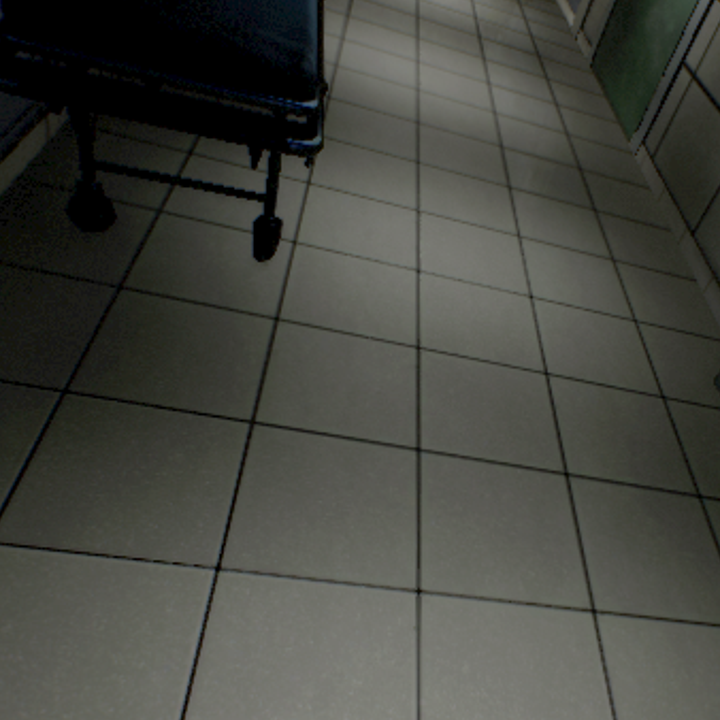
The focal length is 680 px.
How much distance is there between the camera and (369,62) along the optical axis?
4.54m

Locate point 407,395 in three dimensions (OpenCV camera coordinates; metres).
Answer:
(0.17, 0.12, 2.28)

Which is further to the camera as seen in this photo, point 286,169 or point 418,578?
point 286,169

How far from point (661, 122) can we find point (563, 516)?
322 cm

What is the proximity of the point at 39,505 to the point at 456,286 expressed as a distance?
1.73m

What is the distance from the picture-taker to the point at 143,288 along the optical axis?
243cm

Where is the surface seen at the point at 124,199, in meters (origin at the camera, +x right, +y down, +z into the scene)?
(-0.85, -0.58, 2.81)

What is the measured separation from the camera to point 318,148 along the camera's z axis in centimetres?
203

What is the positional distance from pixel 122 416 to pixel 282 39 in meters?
1.13

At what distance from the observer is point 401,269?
2.85 metres

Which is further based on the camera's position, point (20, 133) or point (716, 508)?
point (20, 133)

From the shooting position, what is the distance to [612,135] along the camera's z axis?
184 inches

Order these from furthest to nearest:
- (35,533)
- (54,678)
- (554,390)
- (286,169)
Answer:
(286,169), (554,390), (35,533), (54,678)

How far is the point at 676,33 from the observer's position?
424cm

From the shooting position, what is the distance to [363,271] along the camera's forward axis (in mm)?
2778

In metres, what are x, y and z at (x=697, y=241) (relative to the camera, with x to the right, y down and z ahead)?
(1.79, -0.62, 3.47)

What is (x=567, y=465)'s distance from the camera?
2168 mm

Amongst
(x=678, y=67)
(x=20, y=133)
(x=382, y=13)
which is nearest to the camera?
(x=20, y=133)

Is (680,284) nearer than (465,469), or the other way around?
(465,469)

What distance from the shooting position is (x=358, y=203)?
125 inches

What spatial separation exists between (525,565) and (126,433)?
1153mm

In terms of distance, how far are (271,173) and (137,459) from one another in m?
1.09

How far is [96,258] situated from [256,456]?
3.25 feet
